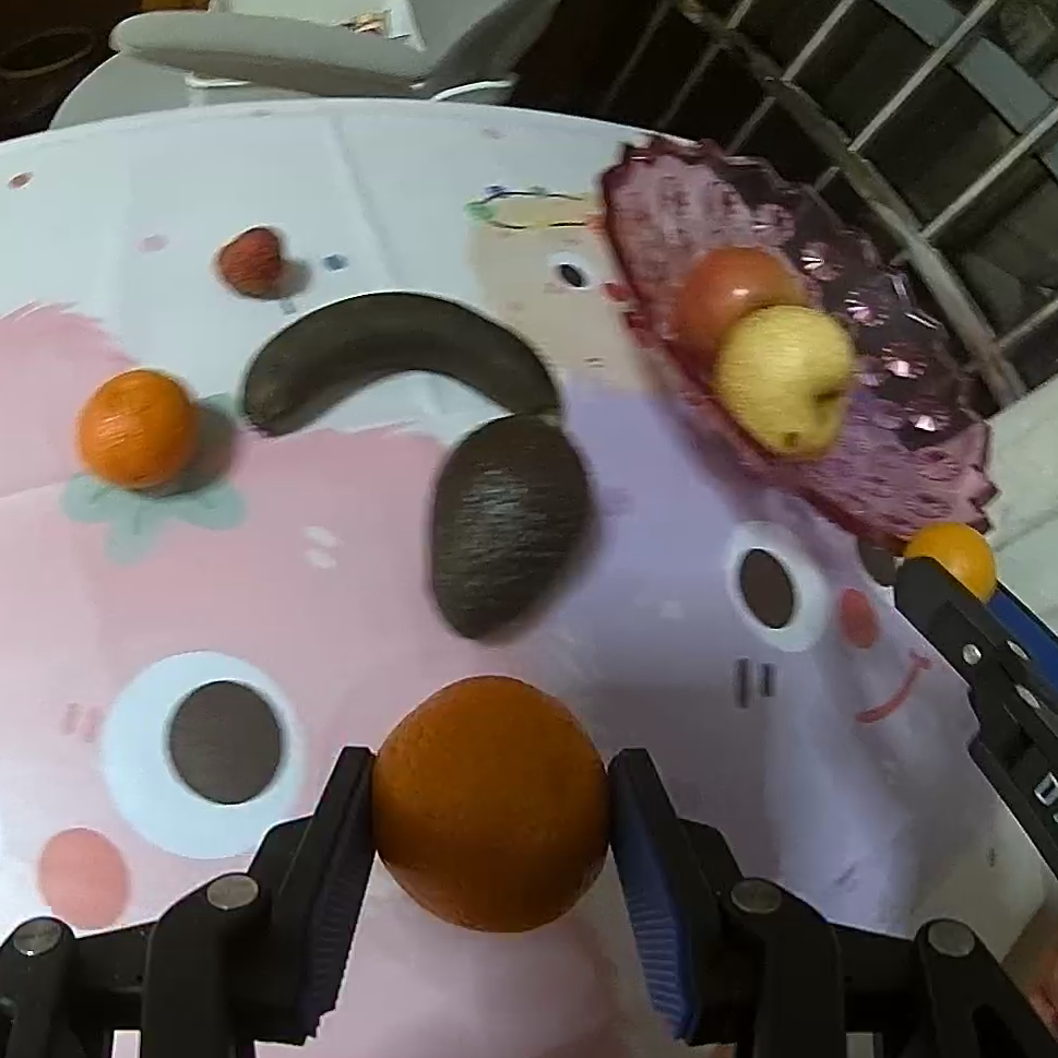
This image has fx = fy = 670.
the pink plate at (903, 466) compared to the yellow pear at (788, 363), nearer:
the yellow pear
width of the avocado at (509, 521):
6.9 cm
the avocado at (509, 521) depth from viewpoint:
21.2 cm
